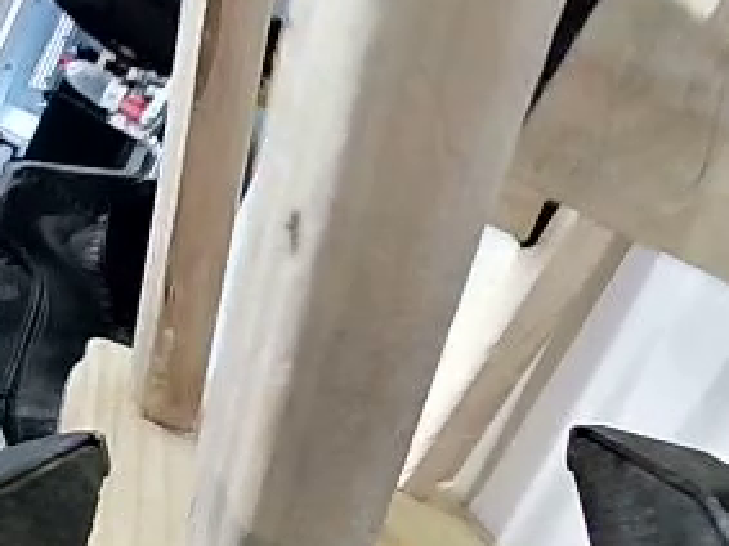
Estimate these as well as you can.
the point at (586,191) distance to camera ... 0.12 m
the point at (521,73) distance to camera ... 0.08 m
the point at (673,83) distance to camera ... 0.12 m
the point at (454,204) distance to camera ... 0.08 m
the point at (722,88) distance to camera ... 0.12 m
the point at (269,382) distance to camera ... 0.08 m
